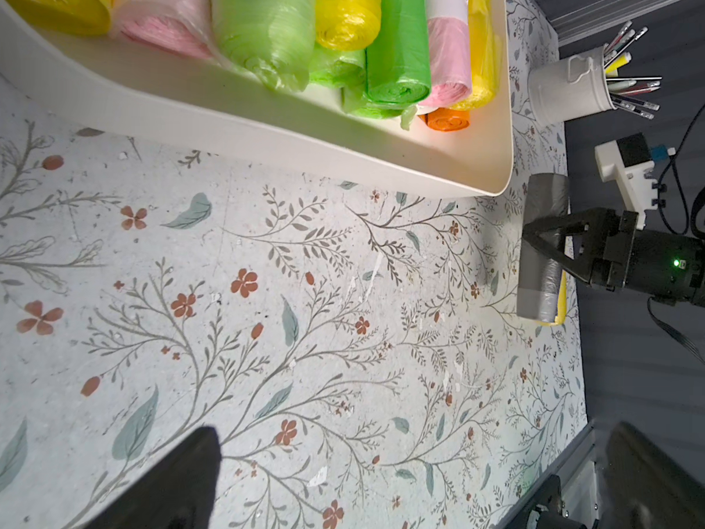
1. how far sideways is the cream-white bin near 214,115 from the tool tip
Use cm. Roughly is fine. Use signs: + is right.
-8
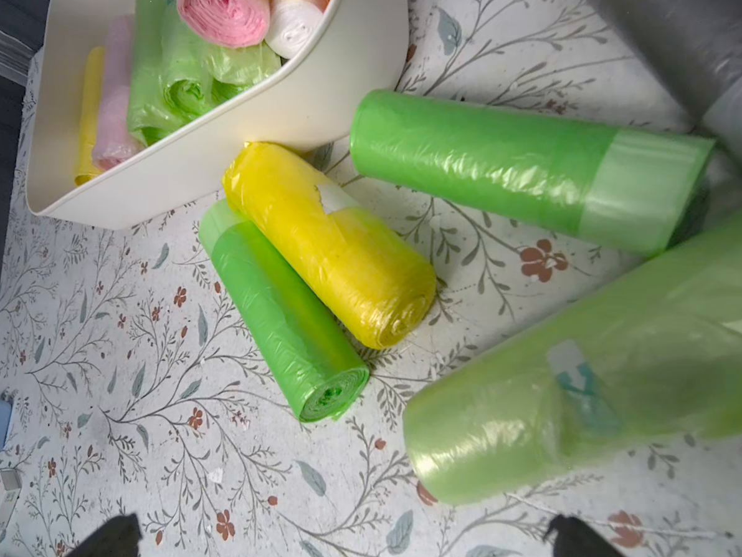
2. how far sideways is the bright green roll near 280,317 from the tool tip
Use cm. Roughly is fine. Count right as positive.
-4
